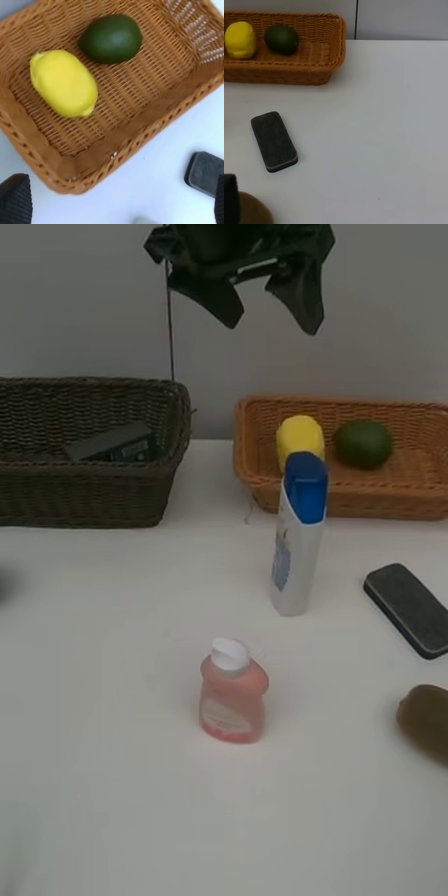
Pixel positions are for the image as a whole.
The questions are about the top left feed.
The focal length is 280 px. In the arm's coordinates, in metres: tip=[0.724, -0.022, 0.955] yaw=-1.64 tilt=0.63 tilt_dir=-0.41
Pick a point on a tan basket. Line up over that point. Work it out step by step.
Tan basket: at (117, 154)
Where the gripper would land: (76, 173)
Offset right in the image ~ 0.040 m
Offset up in the image ~ 0.019 m
Image right, in the arm's axes = (cos(yaw), sin(yaw)) = (cos(-1.64), sin(-1.64)) = (-0.069, -0.998)
Image up, in the arm's axes = (-sin(yaw), cos(yaw)) = (0.998, -0.069)
Move = offset right * image right + offset up * image up = 0.040 * (-0.069, -0.998) + 0.019 * (0.998, -0.069) = (0.016, -0.041) m
Goal = tip + move = (0.724, -0.022) + (0.016, -0.041) = (0.740, -0.063) m
Length of the move = sqrt(0.016**2 + (-0.041)**2) = 0.044 m
Lined up before the move (within 0.02 m)? 0.044 >= 0.02, so no
